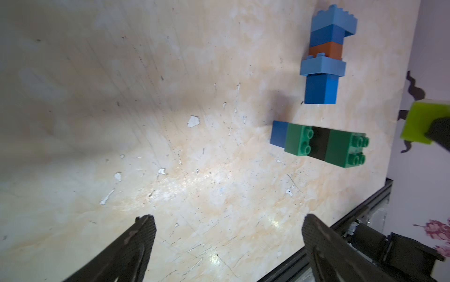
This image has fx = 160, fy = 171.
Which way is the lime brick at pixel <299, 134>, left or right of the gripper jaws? Right.
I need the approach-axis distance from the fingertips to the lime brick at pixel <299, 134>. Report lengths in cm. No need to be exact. 9 cm.
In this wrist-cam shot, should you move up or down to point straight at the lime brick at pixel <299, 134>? Up.
